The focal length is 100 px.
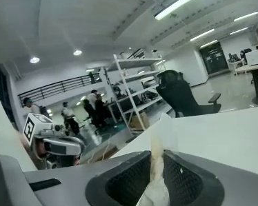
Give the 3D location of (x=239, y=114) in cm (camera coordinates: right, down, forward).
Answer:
(44.0, 4.9, 27.7)

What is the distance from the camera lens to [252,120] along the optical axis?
0.649 ft

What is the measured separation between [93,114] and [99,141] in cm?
118.2

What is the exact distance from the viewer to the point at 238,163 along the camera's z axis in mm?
134

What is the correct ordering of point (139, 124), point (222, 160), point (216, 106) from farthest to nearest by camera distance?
point (139, 124), point (216, 106), point (222, 160)

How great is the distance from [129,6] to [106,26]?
2.620ft

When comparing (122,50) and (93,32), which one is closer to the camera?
(93,32)

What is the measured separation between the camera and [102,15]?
79.46 inches

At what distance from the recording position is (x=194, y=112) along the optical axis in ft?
3.061

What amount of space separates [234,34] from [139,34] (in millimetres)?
4738

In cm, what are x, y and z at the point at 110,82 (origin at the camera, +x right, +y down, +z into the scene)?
(-50.1, -53.3, 275.7)

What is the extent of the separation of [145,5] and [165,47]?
11.340 ft

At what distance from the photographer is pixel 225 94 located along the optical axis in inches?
87.46

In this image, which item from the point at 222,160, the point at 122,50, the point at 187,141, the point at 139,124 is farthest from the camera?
the point at 122,50

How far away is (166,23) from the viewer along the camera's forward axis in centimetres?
281.7

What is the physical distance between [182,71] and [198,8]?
10.560 ft

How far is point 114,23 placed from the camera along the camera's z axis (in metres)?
2.379

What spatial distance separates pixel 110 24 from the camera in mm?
2393

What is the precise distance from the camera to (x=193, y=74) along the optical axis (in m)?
4.500

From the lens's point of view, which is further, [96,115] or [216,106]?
[96,115]

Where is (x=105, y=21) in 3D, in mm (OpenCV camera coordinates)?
(-679, -1971, 2225)

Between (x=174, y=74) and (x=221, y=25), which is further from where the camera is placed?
(x=221, y=25)

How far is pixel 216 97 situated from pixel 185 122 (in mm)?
801
